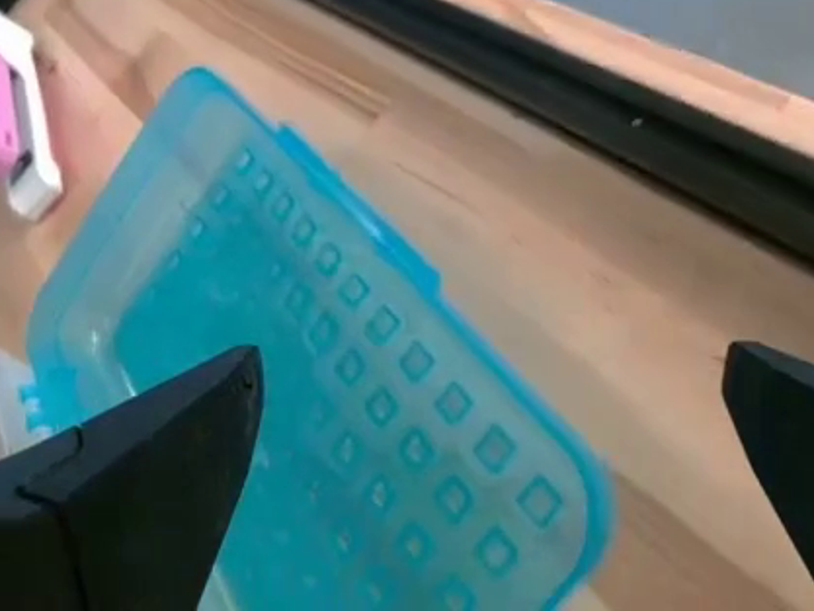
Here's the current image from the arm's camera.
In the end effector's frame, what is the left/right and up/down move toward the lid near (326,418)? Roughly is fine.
About 5 centimetres left and 6 centimetres down.
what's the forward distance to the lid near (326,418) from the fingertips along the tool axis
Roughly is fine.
Looks like 8 centimetres.
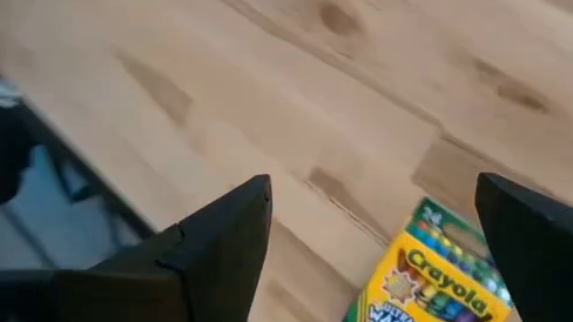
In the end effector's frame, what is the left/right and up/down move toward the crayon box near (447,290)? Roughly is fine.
About 5 centimetres right and 11 centimetres down.
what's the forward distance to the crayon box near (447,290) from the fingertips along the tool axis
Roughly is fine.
Looks like 8 centimetres.
